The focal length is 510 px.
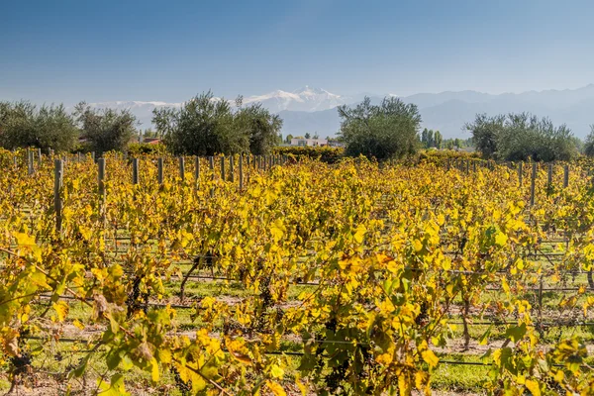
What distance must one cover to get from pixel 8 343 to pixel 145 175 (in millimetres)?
10715

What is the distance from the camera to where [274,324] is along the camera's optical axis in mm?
3576

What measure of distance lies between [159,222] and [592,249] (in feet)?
15.9

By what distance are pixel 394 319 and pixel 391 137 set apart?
3018 cm

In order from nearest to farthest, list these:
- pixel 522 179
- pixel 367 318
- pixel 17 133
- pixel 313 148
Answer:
1. pixel 367 318
2. pixel 522 179
3. pixel 17 133
4. pixel 313 148

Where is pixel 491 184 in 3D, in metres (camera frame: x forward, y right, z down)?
(12.88, 4.87, -0.33)

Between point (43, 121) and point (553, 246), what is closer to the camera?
point (553, 246)

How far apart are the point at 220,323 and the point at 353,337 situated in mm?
3378

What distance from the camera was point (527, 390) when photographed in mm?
4137

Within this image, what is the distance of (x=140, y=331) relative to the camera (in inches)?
62.8

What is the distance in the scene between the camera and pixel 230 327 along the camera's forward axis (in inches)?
172

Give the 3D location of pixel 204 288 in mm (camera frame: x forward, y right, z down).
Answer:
(6879, -1237, 1210)

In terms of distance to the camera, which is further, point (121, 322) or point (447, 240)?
point (447, 240)

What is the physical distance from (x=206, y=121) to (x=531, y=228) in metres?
19.7

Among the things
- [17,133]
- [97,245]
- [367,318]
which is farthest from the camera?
[17,133]

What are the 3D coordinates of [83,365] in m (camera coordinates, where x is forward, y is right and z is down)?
(1.57, -0.65, 0.51)

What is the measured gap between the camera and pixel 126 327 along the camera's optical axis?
5.70 feet

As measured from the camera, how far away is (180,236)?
15.1 ft

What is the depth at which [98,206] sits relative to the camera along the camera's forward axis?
5.92 metres

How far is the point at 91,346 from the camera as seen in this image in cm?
278

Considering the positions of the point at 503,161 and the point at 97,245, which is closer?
the point at 97,245

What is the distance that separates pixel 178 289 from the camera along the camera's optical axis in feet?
22.4

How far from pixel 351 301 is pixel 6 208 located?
582 cm
